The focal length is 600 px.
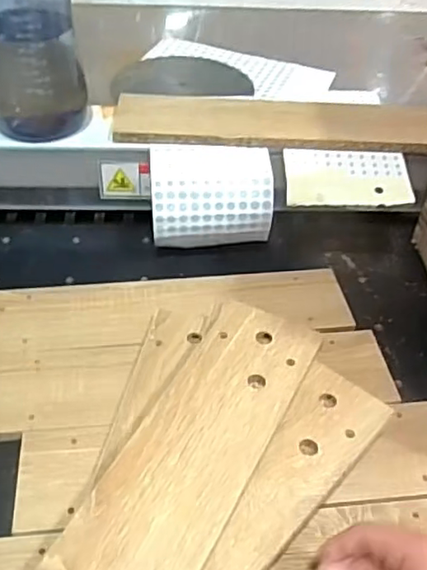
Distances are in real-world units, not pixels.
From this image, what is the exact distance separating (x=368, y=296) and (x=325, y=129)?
199 millimetres

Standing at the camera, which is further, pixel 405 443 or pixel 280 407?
pixel 405 443

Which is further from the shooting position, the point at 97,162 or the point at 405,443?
the point at 97,162

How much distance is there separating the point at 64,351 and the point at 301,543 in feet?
0.914

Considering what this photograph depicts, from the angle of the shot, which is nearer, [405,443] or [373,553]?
[373,553]

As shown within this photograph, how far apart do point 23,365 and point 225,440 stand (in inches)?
8.89

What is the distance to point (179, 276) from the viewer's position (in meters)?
0.671

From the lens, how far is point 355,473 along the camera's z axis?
1.606 ft

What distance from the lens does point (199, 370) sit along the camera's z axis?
482mm

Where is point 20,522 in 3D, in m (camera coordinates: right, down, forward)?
(-0.146, 0.180, 0.440)

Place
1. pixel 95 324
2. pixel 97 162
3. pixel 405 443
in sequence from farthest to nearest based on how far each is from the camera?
1. pixel 97 162
2. pixel 95 324
3. pixel 405 443

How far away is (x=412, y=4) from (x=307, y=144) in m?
0.470

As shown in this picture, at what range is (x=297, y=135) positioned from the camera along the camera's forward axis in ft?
2.239

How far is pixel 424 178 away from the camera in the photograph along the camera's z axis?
705mm

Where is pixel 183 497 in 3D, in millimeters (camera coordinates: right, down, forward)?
(-21, 145, 399)

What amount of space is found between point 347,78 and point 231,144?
26.5 cm

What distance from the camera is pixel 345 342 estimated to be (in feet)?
1.974

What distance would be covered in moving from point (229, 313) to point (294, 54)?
0.500 m

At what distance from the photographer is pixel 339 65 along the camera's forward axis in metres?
0.858

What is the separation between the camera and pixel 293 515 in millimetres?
406

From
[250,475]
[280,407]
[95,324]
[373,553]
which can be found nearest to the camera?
[373,553]

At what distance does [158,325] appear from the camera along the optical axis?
0.586 meters

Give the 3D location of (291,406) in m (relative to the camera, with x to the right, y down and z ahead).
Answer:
(0.062, 0.096, 0.469)
